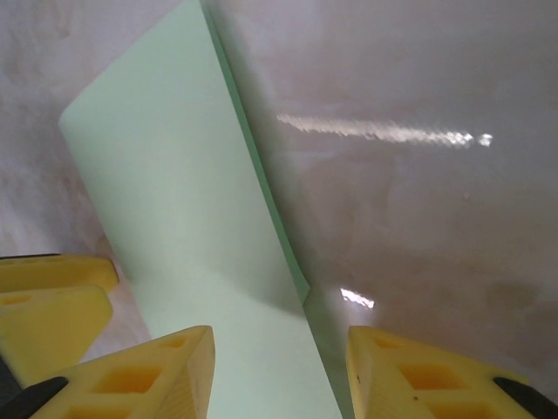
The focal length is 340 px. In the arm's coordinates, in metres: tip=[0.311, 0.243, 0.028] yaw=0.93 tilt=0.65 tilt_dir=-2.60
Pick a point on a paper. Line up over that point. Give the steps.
Paper: pixel (175, 201)
Spot straight below the gripper: (314, 315)
Gap right in the image ≈ -0.061 m
Gap up in the image ≈ 0.031 m
Image right, in the arm's axes = (cos(yaw), sin(yaw)) = (cos(0.93), sin(0.93)) = (0.598, 0.802)
Image up, in the arm's axes = (-sin(yaw), cos(yaw)) = (-0.802, 0.598)
Move = gap right · image right + gap up · image up = -0.061 · (0.598, 0.802) + 0.031 · (-0.802, 0.598) = (-0.061, -0.030) m
Goal = tip + move = (0.311, 0.243) + (-0.061, -0.030) = (0.250, 0.213) m
Length of the move = √((-0.061)² + (-0.030)²) = 0.068 m
Lined up before the move (within 0.02 m)? 0.068 ≥ 0.02, so no
